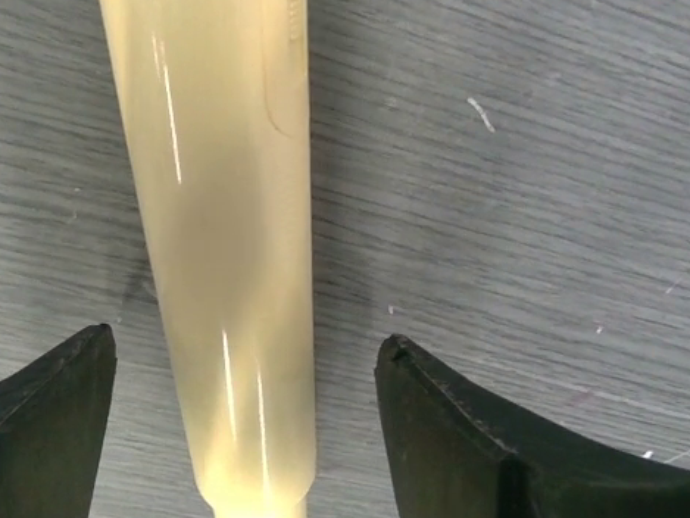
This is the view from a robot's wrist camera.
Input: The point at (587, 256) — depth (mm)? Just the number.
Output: 165
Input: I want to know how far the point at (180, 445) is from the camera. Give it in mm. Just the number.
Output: 173
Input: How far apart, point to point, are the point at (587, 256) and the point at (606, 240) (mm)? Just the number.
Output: 6
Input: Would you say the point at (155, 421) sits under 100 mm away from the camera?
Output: no
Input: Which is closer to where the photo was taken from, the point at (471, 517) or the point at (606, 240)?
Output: point at (471, 517)
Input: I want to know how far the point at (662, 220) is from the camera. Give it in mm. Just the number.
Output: 163
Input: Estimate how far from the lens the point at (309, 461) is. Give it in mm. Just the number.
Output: 149
